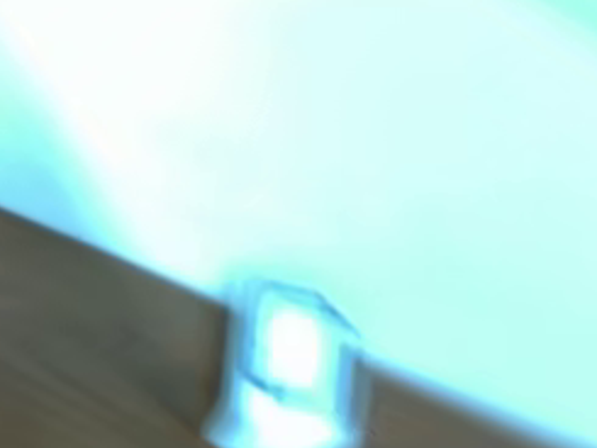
From the lens, the spot at 512,45 is about 20 inches away.
Looking through the camera, the spot at 325,286 is about 26 inches away.
In this image, the depth of the spot at 344,237 is roughly 25 inches.
In this image, the depth of the spot at 171,144 is roughly 22 inches.
